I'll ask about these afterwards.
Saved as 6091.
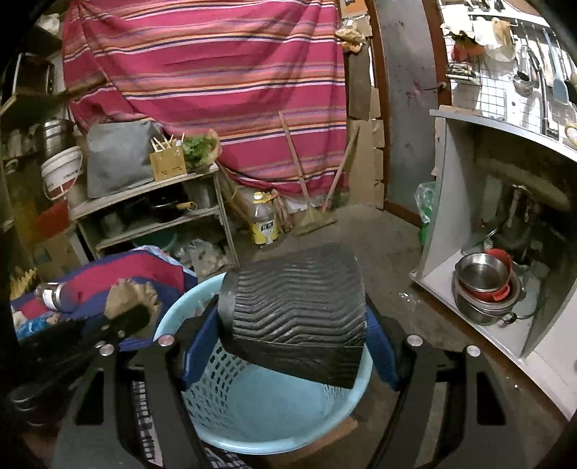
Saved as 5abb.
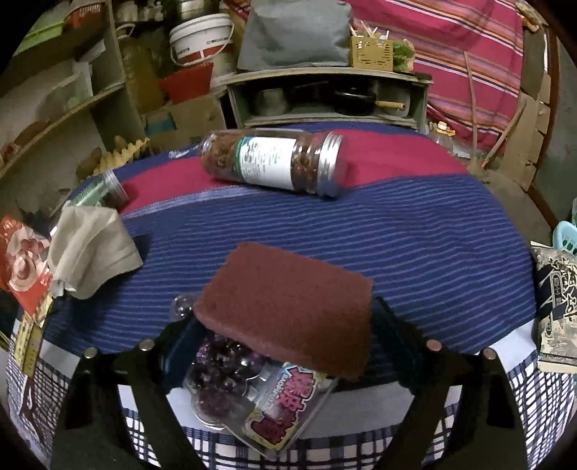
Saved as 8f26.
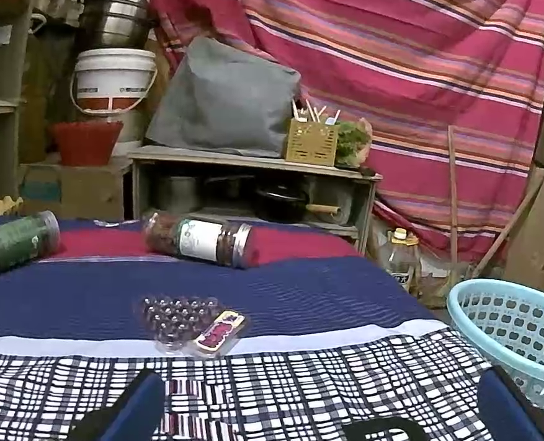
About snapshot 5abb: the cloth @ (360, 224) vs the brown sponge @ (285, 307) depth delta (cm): 7.1
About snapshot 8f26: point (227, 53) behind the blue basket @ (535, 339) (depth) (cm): 70.3
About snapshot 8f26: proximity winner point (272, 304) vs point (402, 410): point (402, 410)
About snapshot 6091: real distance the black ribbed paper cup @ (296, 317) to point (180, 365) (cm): 5.2
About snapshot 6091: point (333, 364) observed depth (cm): 8.9
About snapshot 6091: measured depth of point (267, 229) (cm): 125.6
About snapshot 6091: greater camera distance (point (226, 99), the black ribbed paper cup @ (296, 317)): point (226, 99)
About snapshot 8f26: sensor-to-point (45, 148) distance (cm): 112.3
